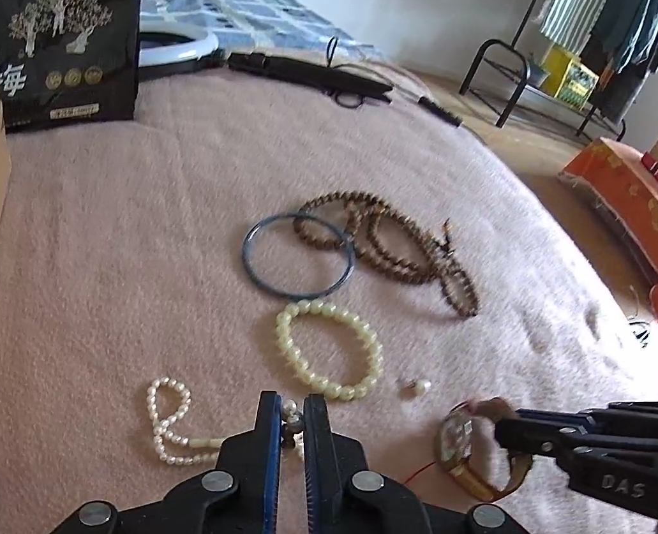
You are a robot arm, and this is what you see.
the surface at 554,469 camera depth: 20.5 centimetres
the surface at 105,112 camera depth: 29.7 centimetres
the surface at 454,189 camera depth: 38.5 centimetres
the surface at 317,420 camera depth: 10.2 centimetres
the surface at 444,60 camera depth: 193.0 centimetres
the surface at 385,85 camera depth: 48.1 centimetres
